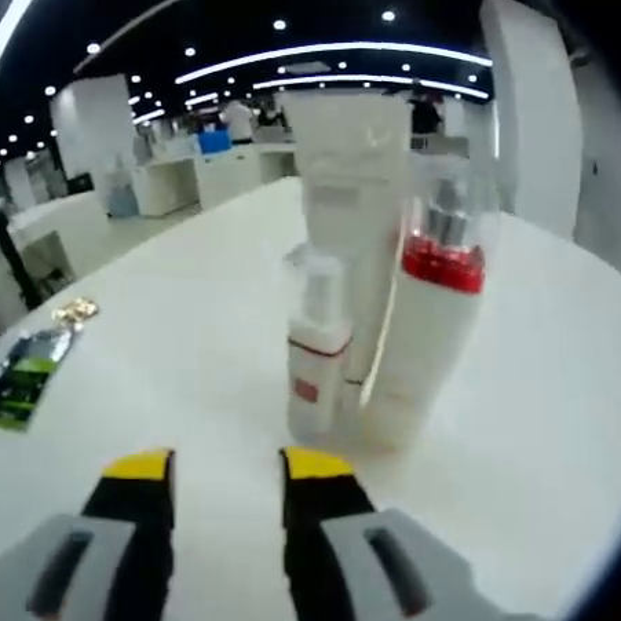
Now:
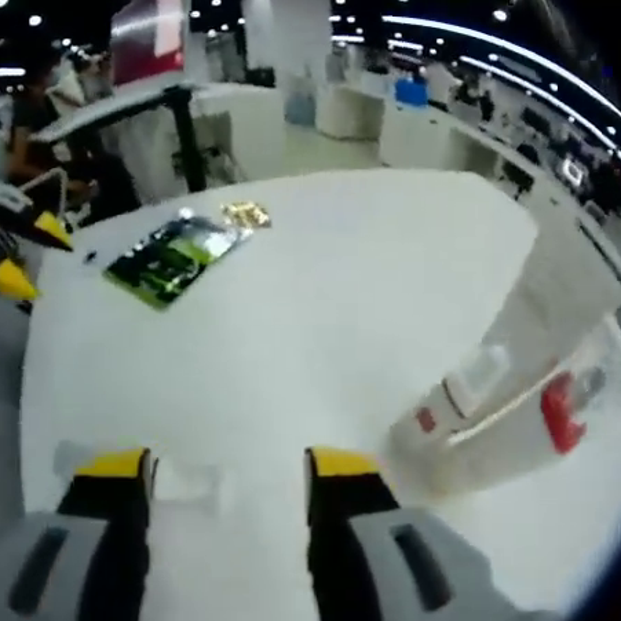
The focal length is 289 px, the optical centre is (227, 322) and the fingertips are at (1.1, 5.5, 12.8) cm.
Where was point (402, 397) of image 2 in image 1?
[268, 382]
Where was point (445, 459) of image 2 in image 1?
[367, 418]
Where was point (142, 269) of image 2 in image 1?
out of view
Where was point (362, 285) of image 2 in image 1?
[198, 319]
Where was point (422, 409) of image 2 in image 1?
[294, 381]
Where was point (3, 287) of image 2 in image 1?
out of view
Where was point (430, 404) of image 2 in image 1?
[296, 369]
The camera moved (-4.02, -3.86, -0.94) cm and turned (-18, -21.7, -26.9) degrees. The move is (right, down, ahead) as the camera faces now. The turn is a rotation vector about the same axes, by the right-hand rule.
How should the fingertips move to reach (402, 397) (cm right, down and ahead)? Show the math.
Match in image 1: (268, 382)
Lens distortion: too large to triangulate
Estimated depth ≈ 20.2 cm
Right of the camera ≈ 14.5 cm
Down from the camera ≈ 6.2 cm
Offset = (right, down, depth) − fingertips = (14.5, 6.2, 20.2) − (1.1, 5.5, 12.8) = (13.4, 0.7, 7.4) cm
Between the fingers? no
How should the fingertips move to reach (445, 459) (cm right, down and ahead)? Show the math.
Match in image 1: (367, 418)
Lens distortion: too large to triangulate
Estimated depth ≈ 14.8 cm
Right of the camera ≈ 15.9 cm
Down from the camera ≈ 10.0 cm
Offset = (right, down, depth) − fingertips = (15.9, 10.0, 14.8) − (1.1, 5.5, 12.8) = (14.8, 4.5, 2.0) cm
Between the fingers? no
